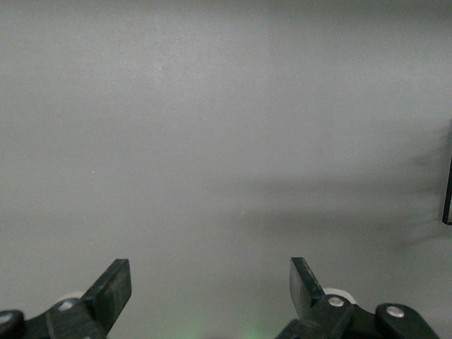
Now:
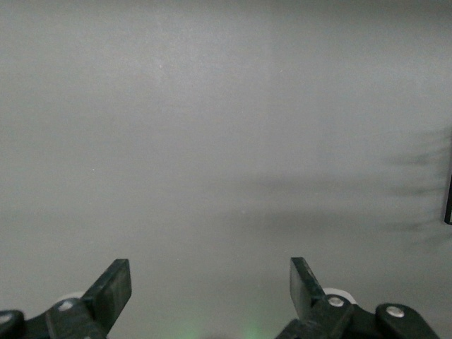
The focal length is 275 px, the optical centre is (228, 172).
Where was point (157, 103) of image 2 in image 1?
[156, 105]
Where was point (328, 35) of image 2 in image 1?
[326, 37]
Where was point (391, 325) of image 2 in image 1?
on the gripper
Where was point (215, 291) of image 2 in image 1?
[215, 291]
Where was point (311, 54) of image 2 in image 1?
[309, 56]
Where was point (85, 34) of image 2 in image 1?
[84, 38]
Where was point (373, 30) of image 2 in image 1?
[370, 32]
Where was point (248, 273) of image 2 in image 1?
[247, 273]
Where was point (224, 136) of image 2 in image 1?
[223, 138]
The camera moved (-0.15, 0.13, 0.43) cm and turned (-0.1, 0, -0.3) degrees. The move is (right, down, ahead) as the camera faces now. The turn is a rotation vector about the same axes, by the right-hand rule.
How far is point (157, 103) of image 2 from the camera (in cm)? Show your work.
Match in image 1: (156, 105)
Lens distortion: small
Without the rotation = (156, 105) rotated by (0.1, 0, 0.3) degrees = (156, 104)
Parallax in x = 156 - 157 = -1 px, too small to triangulate
Estimated depth: about 53.4 cm
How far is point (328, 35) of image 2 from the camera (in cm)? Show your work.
Match in image 1: (326, 37)
Lens distortion: small
Without the rotation = (326, 37) rotated by (0.1, 0, 0.3) degrees = (327, 37)
Parallax in y = 37 - 35 = 2 px, too small to triangulate
Estimated depth: about 50.2 cm
